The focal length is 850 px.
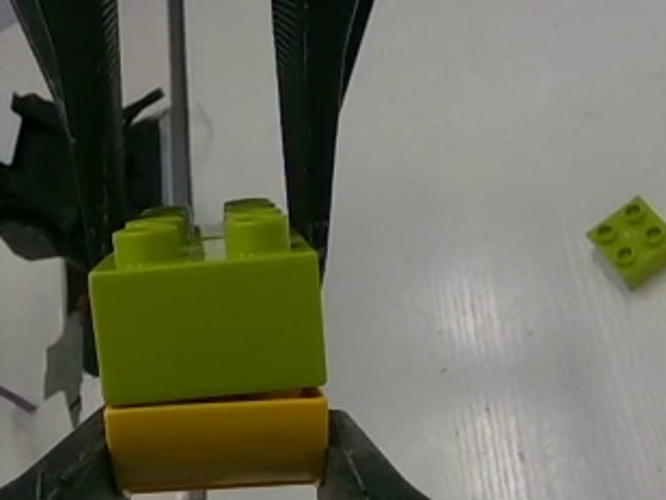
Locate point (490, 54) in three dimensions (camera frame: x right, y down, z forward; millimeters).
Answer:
(95, -118, 539)

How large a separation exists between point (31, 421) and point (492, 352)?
0.361 meters

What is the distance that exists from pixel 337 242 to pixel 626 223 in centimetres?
17.7

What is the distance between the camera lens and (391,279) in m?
0.510

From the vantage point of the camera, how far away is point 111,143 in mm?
138

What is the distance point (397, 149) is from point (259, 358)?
43.7 centimetres

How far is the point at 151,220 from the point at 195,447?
3.8 cm

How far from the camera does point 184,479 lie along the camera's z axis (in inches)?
4.94

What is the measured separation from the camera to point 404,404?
0.474 metres

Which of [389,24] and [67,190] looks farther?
[389,24]

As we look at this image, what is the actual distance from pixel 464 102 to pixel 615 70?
0.286 ft

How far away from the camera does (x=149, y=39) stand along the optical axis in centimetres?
70.7

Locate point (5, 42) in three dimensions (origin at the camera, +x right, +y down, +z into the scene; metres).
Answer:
(-0.322, -0.204, 0.822)

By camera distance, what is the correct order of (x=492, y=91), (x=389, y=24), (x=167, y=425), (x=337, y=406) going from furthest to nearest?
(x=389, y=24)
(x=492, y=91)
(x=337, y=406)
(x=167, y=425)

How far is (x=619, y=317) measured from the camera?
437 millimetres

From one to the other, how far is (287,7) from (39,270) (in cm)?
59.0

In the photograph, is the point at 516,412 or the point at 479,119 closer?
the point at 516,412

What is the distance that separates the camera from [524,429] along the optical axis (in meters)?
0.436

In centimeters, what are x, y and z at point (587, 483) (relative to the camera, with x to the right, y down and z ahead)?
(12.2, 11.3, 41.2)

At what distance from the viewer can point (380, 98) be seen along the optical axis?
568 millimetres

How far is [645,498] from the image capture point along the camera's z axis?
39.7 centimetres

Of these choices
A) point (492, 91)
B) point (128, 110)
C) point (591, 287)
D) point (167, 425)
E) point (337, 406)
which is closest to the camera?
point (167, 425)
